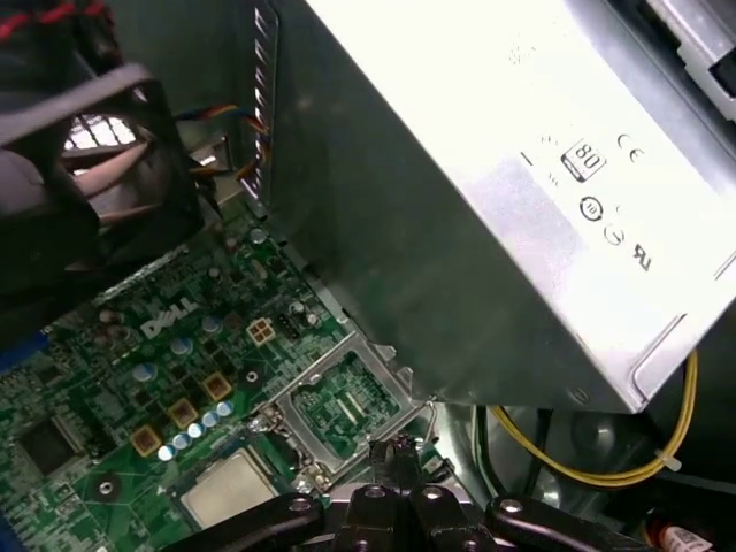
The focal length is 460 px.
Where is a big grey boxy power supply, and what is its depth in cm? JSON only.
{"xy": [495, 229], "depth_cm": 10.3}
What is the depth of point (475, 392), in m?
0.168
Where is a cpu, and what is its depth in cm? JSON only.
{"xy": [231, 493], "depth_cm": 19.9}
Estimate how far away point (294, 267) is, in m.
0.237
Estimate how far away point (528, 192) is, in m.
0.107
